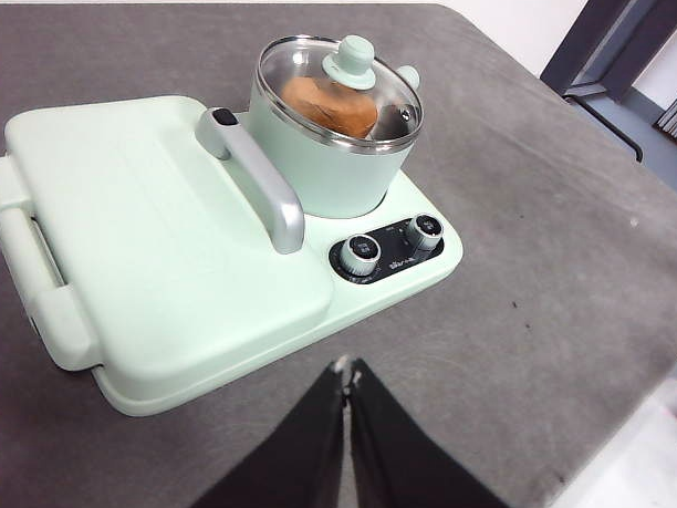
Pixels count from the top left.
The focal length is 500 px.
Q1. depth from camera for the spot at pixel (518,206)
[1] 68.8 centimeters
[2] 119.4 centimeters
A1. [1]

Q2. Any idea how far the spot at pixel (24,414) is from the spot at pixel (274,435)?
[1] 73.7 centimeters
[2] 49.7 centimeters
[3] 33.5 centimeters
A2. [3]

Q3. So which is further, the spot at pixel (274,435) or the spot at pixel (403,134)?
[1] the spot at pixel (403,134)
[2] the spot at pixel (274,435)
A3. [1]

